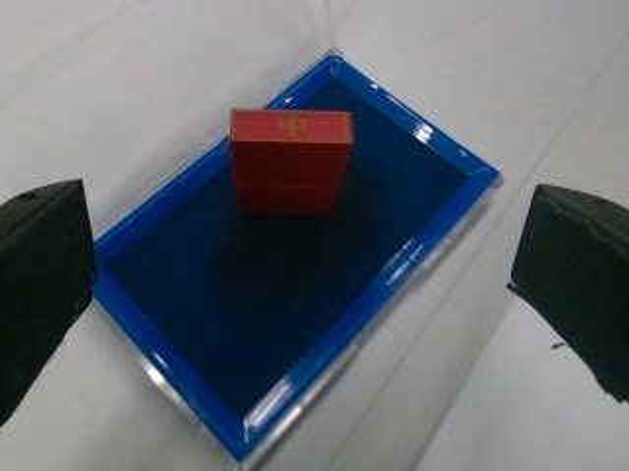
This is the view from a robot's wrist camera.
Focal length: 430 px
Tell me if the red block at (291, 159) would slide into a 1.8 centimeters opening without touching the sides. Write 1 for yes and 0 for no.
0
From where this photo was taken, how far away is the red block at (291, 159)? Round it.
Around 12 centimeters.
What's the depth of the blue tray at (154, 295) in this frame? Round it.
Around 14 centimeters.
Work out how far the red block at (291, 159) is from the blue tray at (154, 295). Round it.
6 centimeters
